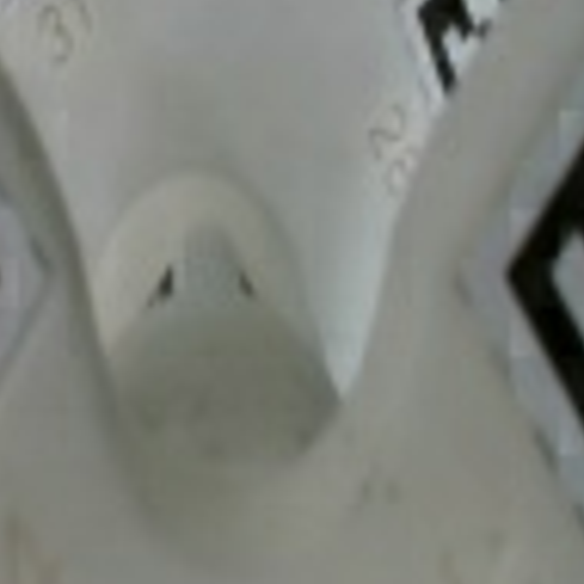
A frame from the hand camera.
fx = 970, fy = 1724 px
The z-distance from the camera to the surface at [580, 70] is 0.064 meters.
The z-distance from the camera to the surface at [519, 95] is 0.065 meters.
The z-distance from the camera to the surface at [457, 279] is 0.066 meters.
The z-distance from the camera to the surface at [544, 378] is 0.067 meters.
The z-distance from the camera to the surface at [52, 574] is 0.066 meters.
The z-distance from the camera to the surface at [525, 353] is 0.066 meters.
